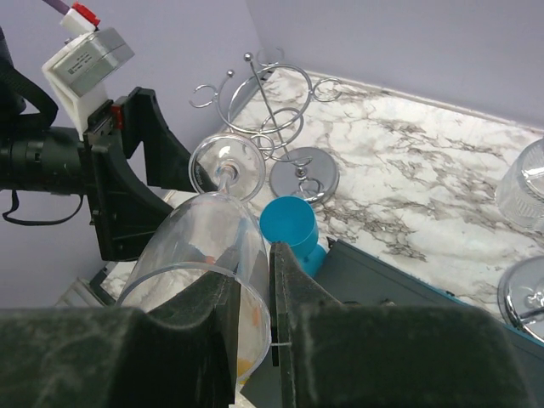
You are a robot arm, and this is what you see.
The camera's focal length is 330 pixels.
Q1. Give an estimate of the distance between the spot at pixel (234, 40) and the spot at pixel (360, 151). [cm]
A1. They're about 42.8 centimetres apart.

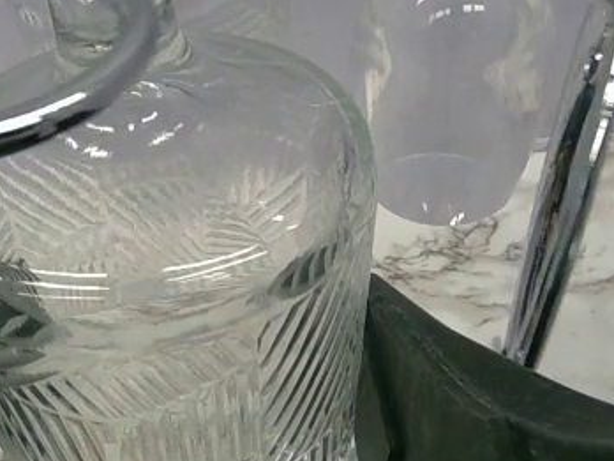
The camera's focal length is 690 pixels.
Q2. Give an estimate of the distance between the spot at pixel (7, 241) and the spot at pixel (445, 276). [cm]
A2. They're about 39.4 centimetres apart.

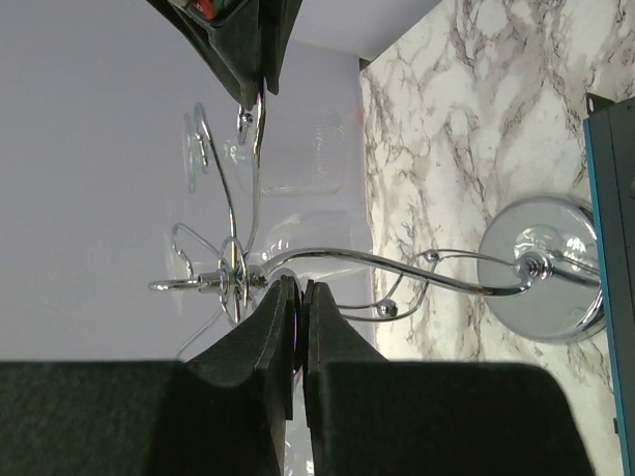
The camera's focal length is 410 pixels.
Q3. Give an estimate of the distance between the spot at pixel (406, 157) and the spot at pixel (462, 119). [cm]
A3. They're about 11.2 centimetres apart.

